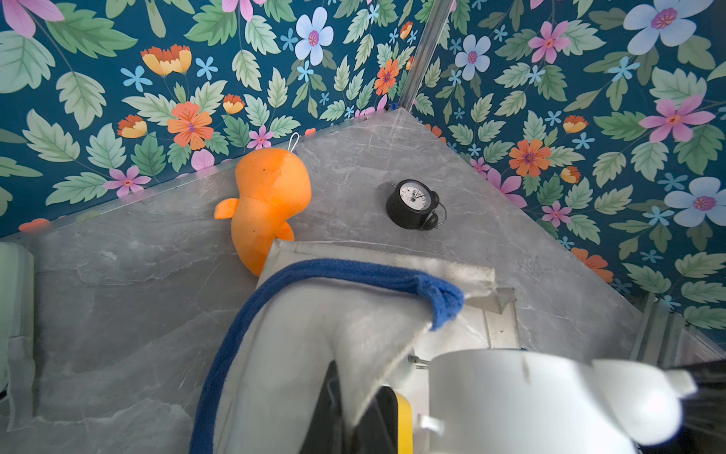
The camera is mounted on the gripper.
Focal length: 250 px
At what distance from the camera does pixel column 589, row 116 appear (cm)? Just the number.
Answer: 47.9
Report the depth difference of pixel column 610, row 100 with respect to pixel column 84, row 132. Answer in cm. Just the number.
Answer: 10.6
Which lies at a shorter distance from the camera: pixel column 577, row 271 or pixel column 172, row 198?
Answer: pixel column 172, row 198
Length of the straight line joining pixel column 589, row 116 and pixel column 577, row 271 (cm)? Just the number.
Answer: 29.0
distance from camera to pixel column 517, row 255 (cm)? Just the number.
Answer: 52.4
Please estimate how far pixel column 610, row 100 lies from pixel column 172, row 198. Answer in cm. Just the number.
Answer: 79.1
